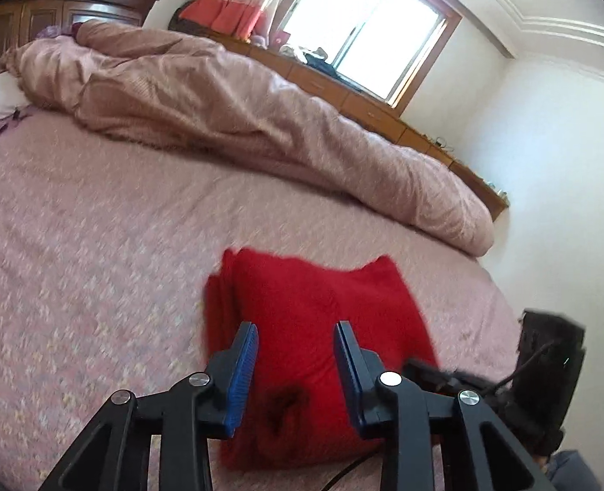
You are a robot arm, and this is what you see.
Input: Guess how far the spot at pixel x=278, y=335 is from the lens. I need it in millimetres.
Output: 180mm
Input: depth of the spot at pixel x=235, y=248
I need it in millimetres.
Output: 334mm
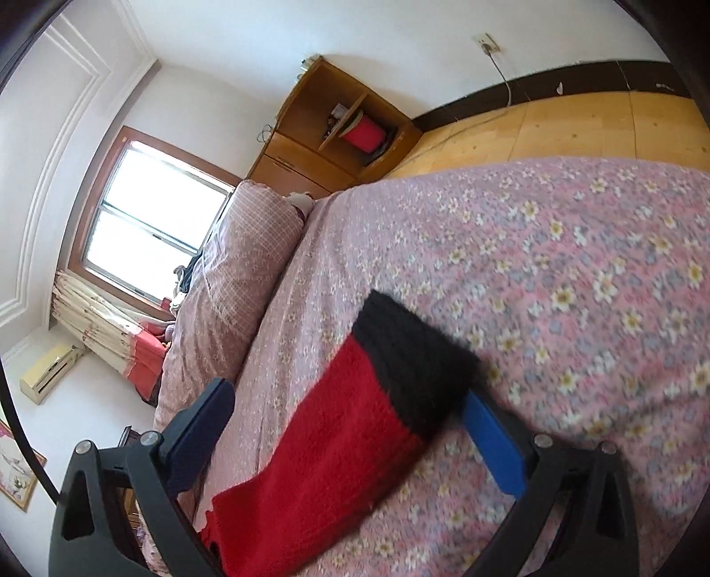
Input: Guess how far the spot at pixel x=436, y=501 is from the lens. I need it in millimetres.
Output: 87mm
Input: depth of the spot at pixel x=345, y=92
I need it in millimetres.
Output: 1325mm
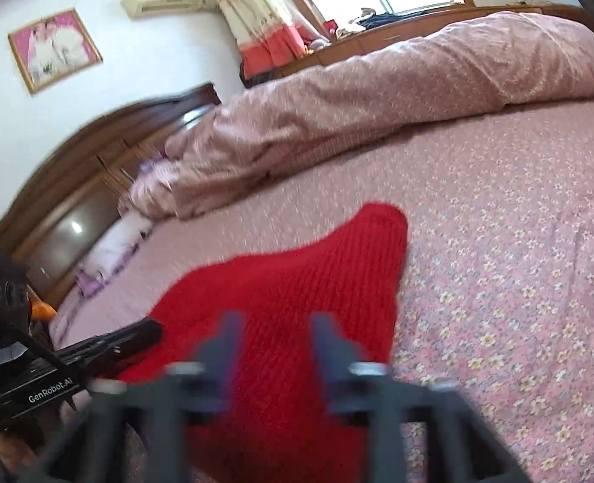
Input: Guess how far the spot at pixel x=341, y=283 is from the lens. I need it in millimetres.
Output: 158mm
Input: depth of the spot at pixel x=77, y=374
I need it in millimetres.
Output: 100mm
